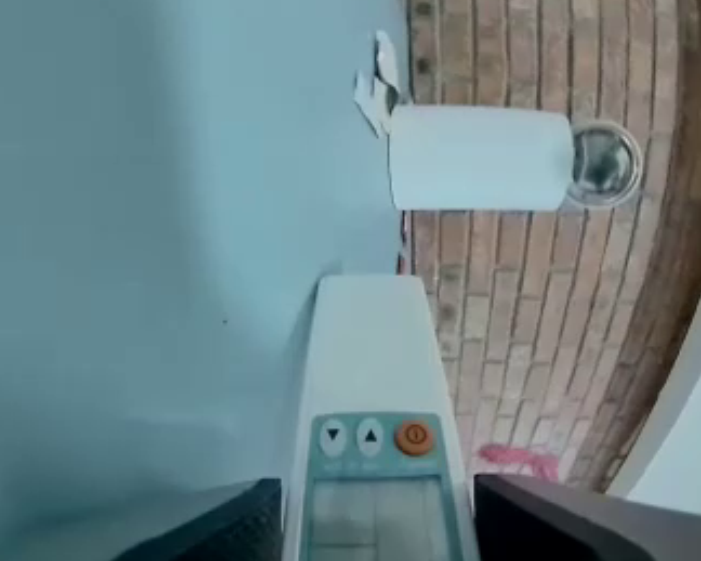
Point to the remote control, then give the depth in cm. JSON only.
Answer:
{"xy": [375, 423], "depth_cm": 9.6}

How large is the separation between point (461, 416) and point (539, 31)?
892mm

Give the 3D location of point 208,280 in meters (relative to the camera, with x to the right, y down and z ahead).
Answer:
(-0.041, 0.000, 0.092)

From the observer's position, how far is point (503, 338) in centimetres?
69.2

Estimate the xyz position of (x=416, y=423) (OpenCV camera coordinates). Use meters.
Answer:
(0.020, 0.044, 0.094)

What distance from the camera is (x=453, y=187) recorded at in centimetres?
38.0

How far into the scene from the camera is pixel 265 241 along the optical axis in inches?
4.83

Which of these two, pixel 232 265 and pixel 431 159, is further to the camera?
pixel 431 159

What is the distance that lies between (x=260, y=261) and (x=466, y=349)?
2.295 feet

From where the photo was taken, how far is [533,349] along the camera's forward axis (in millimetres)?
683

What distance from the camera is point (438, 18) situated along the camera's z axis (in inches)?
19.78

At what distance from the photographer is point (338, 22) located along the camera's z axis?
18.5 centimetres

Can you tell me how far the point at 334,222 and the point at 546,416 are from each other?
85.8cm

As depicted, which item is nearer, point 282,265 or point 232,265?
point 232,265

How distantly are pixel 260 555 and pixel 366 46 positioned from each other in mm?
328

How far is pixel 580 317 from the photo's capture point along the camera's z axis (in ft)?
2.05

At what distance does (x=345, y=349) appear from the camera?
117mm

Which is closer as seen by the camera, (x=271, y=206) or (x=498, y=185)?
(x=271, y=206)
